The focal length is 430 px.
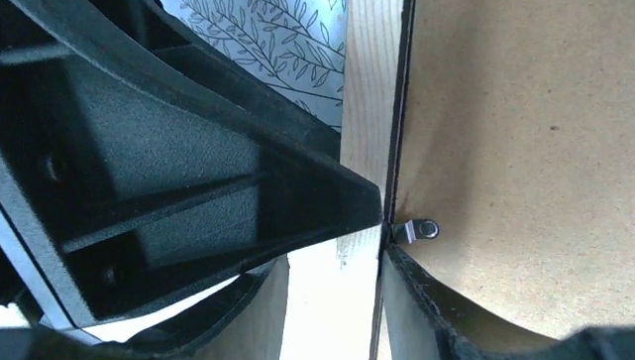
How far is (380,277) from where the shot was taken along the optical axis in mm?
166

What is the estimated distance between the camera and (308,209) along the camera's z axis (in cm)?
11.2

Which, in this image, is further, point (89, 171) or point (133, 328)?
point (133, 328)

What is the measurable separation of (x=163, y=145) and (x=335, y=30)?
2.72 inches

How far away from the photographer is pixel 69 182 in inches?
3.85

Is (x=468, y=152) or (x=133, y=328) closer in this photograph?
(x=468, y=152)

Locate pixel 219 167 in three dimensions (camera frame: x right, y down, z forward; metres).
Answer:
(-0.023, -0.003, 0.102)

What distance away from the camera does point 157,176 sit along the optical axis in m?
0.101

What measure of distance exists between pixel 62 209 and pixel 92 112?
2.3 cm

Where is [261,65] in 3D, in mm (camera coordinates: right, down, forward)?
(-20, -40, 154)

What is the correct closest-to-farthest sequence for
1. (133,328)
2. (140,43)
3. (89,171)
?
(89,171)
(140,43)
(133,328)

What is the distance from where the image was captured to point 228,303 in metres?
0.090

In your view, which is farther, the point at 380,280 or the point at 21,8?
the point at 380,280

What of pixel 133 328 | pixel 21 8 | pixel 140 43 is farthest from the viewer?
pixel 133 328

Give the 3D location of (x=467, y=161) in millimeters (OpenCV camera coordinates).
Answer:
(47, -6, 134)

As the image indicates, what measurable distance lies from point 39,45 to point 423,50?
3.77 inches

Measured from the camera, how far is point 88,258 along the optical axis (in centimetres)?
10.2

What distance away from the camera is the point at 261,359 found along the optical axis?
0.095m

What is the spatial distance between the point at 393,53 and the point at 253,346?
91mm

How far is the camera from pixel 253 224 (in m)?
0.111

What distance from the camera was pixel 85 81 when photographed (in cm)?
8.9

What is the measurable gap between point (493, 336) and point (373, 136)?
84 millimetres
